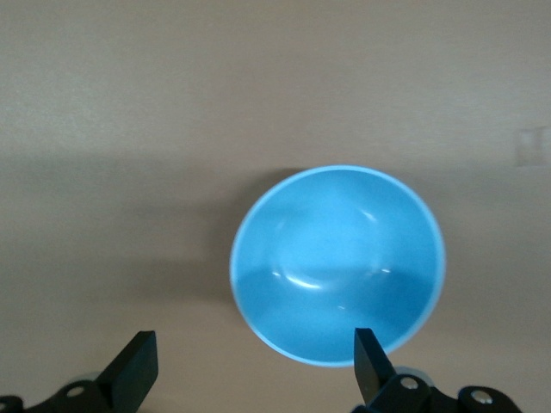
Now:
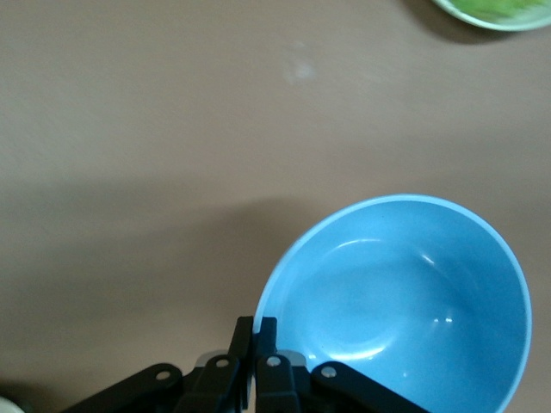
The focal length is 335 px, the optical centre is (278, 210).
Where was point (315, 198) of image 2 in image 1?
[507, 283]
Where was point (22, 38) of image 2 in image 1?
[260, 86]
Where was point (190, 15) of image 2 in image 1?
[430, 83]
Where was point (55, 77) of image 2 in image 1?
[281, 127]
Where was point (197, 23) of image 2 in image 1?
[435, 93]
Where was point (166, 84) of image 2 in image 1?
[389, 149]
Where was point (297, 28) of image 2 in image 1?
[535, 111]
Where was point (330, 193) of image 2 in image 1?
[524, 281]
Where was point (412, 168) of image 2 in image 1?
out of view
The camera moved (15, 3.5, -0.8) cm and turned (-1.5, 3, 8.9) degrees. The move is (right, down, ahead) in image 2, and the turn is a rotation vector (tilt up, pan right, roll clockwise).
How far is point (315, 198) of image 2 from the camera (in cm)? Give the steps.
Match in image 1: (507, 283)
Lens distortion: small
Without the rotation = (507, 283) rotated by (1.5, -3, -8.9) degrees = (489, 238)
Shift in x = 489 - 315 = 174 px
Pixels from centre = 489 - 278 = 211 px
Depth = (focal length * move right - pixels from centre * move ahead) / shift = (335 * 15 - 211 * (-0.8)) / 174 = (5025 - (-168.8)) / 174 = 5193.8 / 174 = 29.8 cm
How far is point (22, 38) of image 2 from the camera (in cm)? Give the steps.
Match in image 1: (260, 86)
Lens distortion: small
Without the rotation = (260, 86) rotated by (1.5, -3, -8.9) degrees = (222, 81)
Shift in x = 222 - 22 = 200 px
Pixels from centre = 222 - 278 = -56 px
Depth = (focal length * move right - pixels from centre * move ahead) / shift = (335 * 15 - (-56) * (-0.8)) / 200 = (5025 - 44.8) / 200 = 4980.2 / 200 = 24.9 cm
